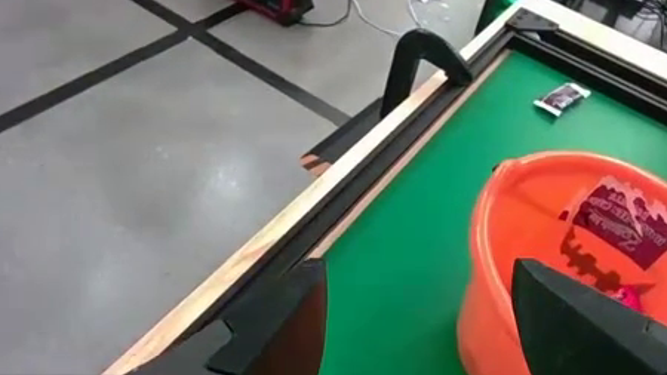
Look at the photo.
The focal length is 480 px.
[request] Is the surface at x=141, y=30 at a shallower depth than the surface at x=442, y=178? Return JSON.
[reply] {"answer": false}
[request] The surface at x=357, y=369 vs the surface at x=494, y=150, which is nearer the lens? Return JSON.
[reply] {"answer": "surface at x=357, y=369"}
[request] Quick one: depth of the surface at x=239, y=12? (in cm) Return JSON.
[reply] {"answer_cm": 212.1}
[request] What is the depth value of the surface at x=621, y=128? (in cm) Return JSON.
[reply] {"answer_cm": 52.6}
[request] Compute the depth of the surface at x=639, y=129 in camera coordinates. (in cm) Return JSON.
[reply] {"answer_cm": 52.9}
